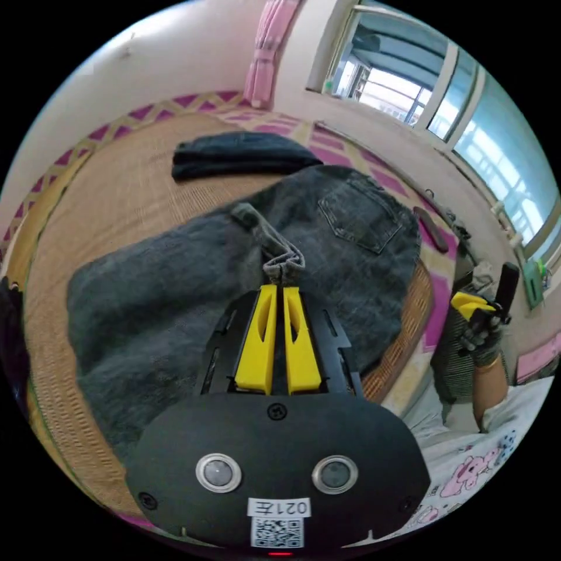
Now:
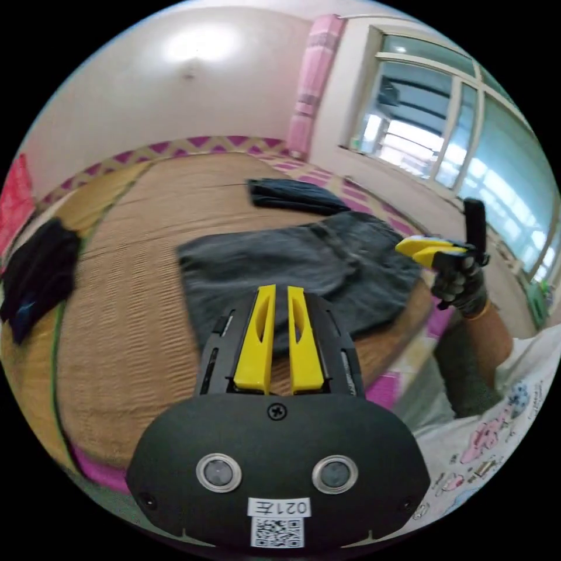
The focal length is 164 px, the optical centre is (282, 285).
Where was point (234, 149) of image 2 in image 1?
[183, 110]
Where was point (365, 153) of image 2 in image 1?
[341, 96]
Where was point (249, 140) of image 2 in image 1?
[200, 97]
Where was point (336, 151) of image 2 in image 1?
[305, 95]
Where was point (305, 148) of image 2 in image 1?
[267, 95]
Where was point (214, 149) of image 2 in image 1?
[158, 117]
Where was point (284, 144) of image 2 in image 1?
[241, 95]
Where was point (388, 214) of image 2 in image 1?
[371, 165]
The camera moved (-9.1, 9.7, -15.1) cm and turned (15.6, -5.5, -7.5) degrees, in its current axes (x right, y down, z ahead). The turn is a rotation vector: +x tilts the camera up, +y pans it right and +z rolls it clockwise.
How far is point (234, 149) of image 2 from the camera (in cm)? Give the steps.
Same point in image 1: (183, 110)
Lens distortion: too large to triangulate
Depth ~ 170.9 cm
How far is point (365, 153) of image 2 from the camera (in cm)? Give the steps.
Same point in image 1: (341, 96)
Lens distortion: too large to triangulate
Depth ~ 126.6 cm
